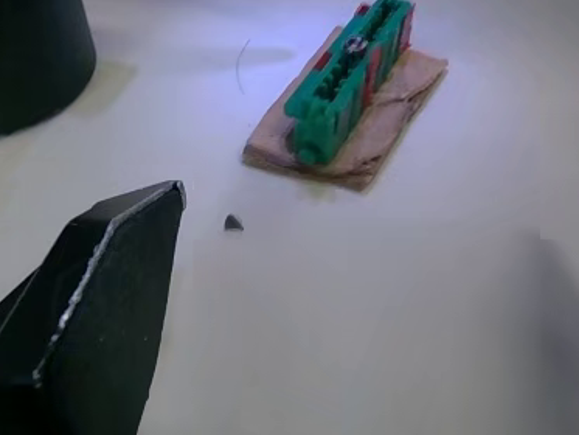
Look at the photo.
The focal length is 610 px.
A string stretched from the spot at x=444, y=87 to the spot at x=359, y=31 would measure 2.7 centimeters.
In this photo, of the spot at x=444, y=327 and the spot at x=359, y=31, the more distant one is the spot at x=359, y=31.
Seen from the camera, the spot at x=460, y=263 lies at a depth of 11.1 centimeters.
Measured from the camera, the spot at x=446, y=421 is 9.2 centimeters away.
The depth of the spot at x=547, y=368 is 9.6 centimeters.
Depth-wise, of the spot at x=444, y=87 and the spot at x=393, y=222, the nearer is the spot at x=393, y=222.
distance from the spot at x=446, y=421 to the spot at x=444, y=327 is roughly 1.6 centimeters
